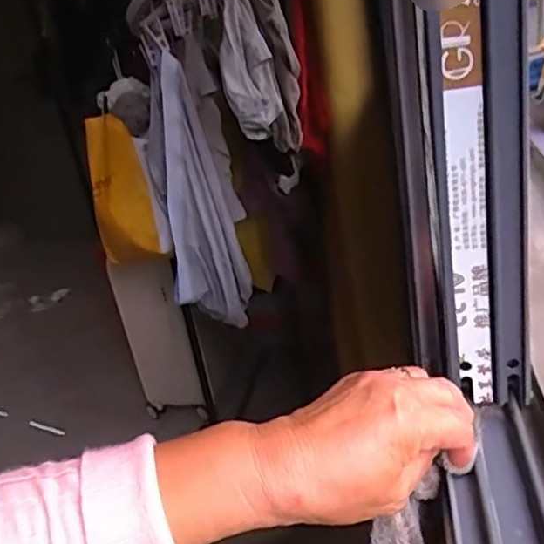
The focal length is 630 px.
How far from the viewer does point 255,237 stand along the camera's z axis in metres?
1.337

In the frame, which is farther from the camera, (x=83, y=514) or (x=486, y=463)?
(x=486, y=463)

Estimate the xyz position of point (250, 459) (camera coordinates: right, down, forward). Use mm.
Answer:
(-11, 93, 315)

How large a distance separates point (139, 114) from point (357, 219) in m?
0.571

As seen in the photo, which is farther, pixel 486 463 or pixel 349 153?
pixel 349 153

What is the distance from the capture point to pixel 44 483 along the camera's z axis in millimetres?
305

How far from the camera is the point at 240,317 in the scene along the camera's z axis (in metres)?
1.259

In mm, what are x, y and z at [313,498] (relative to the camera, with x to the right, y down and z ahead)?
(20, 108, 304)

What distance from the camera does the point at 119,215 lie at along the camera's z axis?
141.9cm

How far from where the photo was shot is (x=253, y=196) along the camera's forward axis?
1.346 metres

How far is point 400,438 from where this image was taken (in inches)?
12.31

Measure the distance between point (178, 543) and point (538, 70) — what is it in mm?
1103

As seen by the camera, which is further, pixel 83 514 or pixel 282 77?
pixel 282 77

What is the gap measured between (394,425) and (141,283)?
1.739 m

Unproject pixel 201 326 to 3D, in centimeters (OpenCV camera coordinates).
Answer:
(-22.5, 17.4, 202.0)

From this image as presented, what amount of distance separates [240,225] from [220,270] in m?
0.120

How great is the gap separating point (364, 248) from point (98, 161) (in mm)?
670

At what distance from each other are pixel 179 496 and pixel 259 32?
87.8cm

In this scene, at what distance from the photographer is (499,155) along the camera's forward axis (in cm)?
34.1

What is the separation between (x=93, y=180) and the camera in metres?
1.444

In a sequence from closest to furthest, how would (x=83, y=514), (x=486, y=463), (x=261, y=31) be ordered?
(x=83, y=514) < (x=486, y=463) < (x=261, y=31)

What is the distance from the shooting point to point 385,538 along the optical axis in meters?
0.352

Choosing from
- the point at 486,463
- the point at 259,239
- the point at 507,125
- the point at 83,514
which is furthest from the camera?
the point at 259,239
